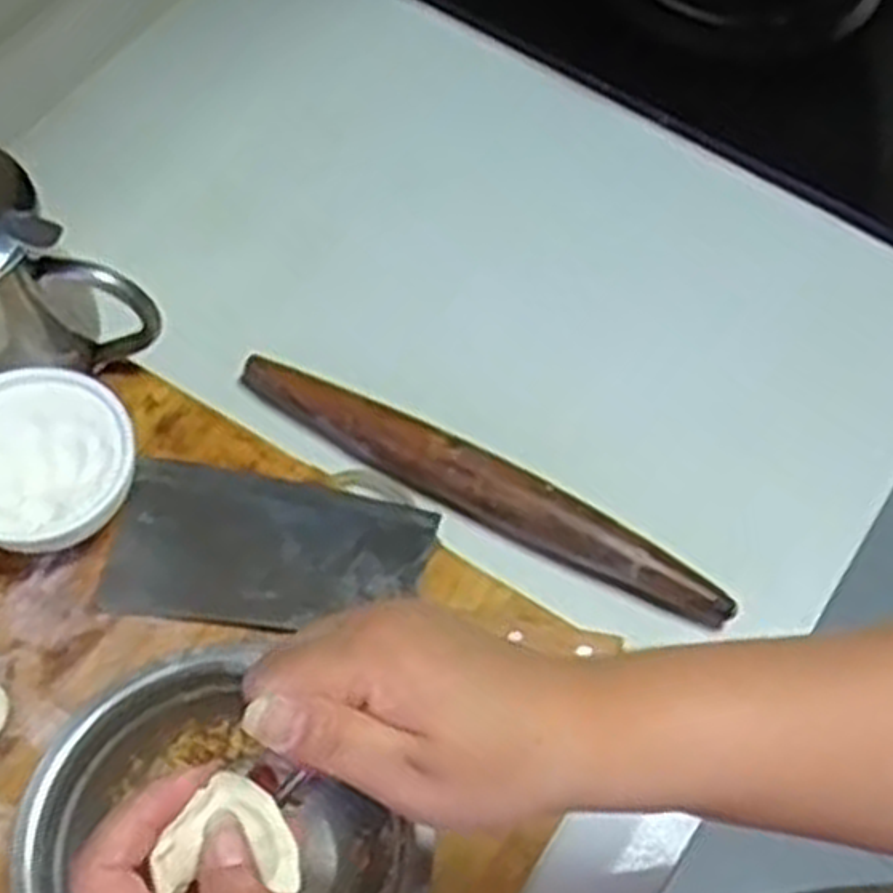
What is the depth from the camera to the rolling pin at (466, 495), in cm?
69.4
